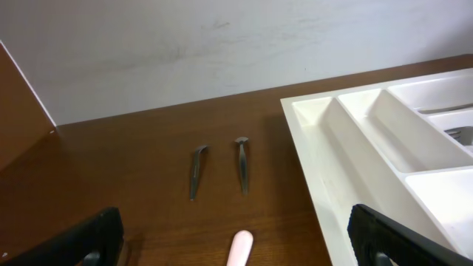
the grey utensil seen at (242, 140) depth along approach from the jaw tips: 31 centimeters
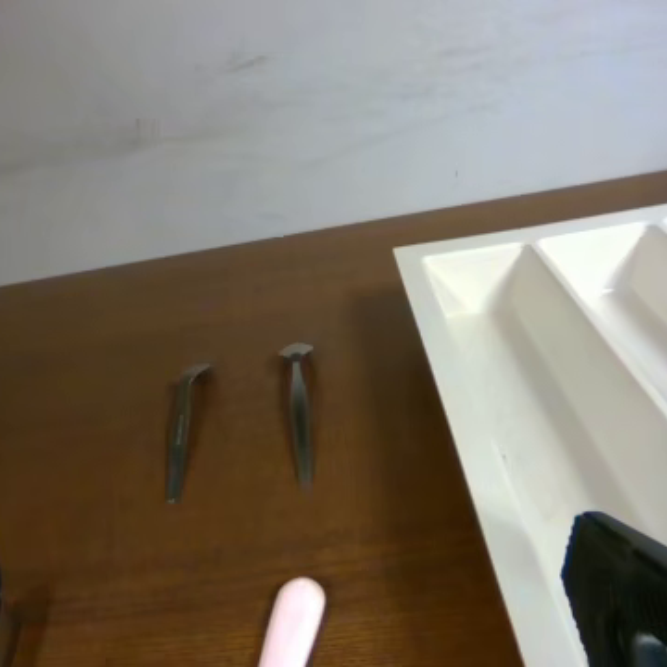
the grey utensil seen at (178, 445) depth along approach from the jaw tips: 23 centimeters
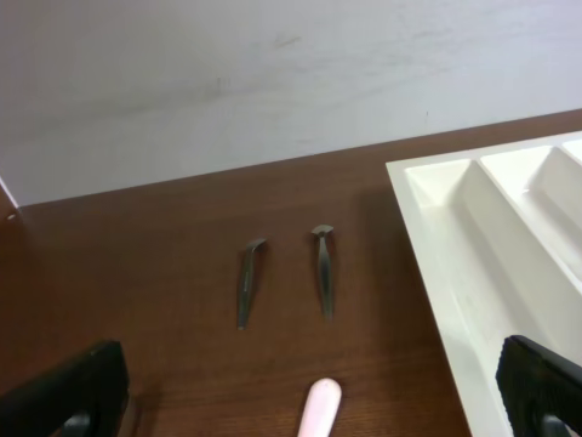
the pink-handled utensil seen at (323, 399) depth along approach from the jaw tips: 11 centimeters
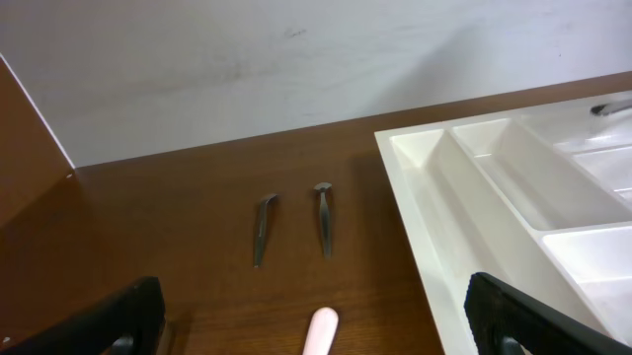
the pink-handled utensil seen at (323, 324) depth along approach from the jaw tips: 11 centimeters
